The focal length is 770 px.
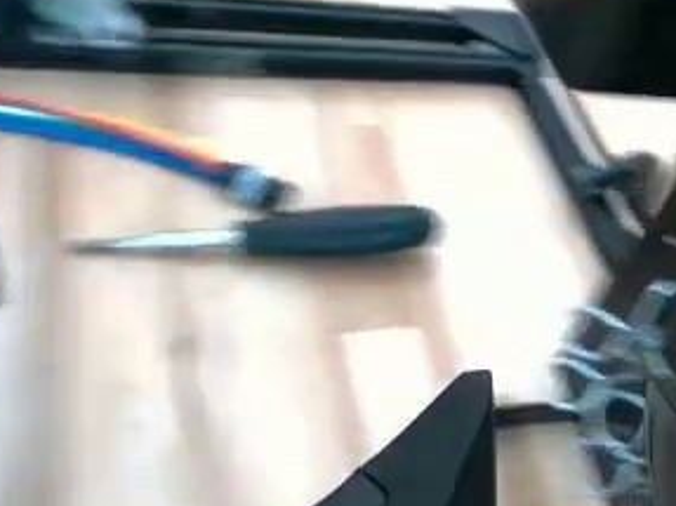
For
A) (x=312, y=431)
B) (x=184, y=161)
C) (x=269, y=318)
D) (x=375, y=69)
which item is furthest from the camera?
(x=375, y=69)

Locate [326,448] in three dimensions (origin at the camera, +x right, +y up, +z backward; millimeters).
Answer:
(-4, -96, -380)

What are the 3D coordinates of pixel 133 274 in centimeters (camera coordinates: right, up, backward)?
(-10.5, -1.2, -43.7)

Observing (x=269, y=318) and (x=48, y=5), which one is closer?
(x=269, y=318)

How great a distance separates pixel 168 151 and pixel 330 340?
0.530ft

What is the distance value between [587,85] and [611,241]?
1.167 ft

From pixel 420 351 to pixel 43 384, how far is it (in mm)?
184

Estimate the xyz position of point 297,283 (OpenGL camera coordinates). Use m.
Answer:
(-0.020, -0.018, -0.447)

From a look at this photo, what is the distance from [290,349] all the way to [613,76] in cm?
29.1

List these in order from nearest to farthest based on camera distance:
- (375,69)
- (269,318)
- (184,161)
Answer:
1. (269,318)
2. (184,161)
3. (375,69)

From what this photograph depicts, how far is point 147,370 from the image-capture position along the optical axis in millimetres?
399

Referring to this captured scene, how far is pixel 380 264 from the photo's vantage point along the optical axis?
465 mm

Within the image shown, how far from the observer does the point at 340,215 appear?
450mm

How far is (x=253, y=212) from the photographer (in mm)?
480

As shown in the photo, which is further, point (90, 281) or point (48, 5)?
point (48, 5)

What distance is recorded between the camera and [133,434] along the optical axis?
1.232 ft

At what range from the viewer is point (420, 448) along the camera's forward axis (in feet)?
0.258

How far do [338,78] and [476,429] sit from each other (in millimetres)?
520

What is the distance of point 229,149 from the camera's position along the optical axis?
513mm

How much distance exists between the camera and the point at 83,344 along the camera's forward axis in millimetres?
405

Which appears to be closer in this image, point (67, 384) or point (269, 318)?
point (67, 384)

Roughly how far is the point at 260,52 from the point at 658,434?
50.2 cm

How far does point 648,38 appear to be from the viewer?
0.144 metres
